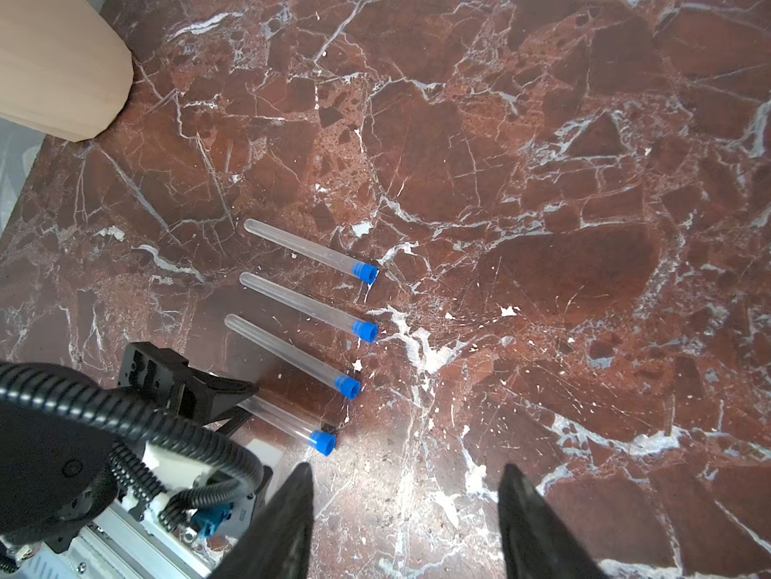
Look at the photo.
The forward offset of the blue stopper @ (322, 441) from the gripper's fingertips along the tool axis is 0.142 meters.
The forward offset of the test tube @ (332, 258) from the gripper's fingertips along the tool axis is 0.235 meters.
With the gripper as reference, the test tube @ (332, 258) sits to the left.
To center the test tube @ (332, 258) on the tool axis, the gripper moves 0.072 meters to the left and 0.027 meters down.
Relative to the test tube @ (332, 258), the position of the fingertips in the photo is lower.
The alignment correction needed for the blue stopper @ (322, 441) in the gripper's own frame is 0.074 meters to the left and 0.153 meters down.
